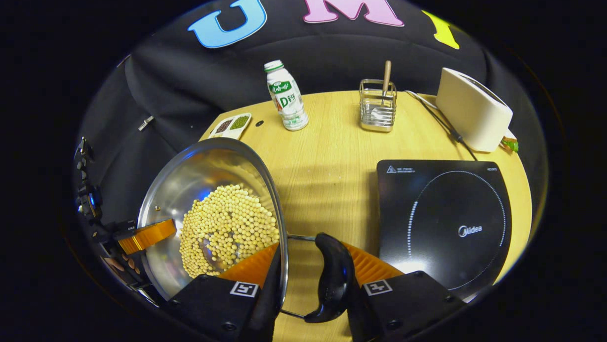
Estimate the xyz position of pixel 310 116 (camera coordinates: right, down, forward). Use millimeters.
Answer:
(18, -171, 424)

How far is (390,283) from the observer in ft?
0.168

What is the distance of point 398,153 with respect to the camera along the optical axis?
0.277 metres

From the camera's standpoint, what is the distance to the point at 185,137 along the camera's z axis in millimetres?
713

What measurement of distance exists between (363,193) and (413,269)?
161 mm

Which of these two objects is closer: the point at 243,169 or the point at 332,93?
the point at 243,169

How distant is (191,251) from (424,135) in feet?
1.688

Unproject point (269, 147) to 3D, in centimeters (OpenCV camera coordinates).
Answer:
(-8.5, -6.8, 38.9)

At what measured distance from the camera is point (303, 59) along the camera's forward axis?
47.0cm

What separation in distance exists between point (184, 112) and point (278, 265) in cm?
89.1

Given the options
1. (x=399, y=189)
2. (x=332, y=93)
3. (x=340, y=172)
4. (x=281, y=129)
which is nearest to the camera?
(x=399, y=189)

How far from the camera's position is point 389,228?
0.160 m

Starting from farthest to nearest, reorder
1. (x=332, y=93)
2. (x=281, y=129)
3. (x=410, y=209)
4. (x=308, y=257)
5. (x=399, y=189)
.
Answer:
(x=332, y=93) > (x=281, y=129) > (x=308, y=257) > (x=399, y=189) > (x=410, y=209)

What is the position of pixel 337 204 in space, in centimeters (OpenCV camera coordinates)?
(5.6, 6.2, 25.3)

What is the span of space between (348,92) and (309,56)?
237mm

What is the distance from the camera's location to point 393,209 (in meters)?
0.173

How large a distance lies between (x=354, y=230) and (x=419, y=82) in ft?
2.488

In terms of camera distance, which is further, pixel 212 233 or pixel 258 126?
pixel 258 126

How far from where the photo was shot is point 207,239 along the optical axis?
171 millimetres

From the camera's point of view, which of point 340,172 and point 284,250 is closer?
point 284,250

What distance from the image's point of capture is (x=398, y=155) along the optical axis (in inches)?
10.77

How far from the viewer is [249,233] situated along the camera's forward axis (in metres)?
0.167

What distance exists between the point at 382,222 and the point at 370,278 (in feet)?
0.383
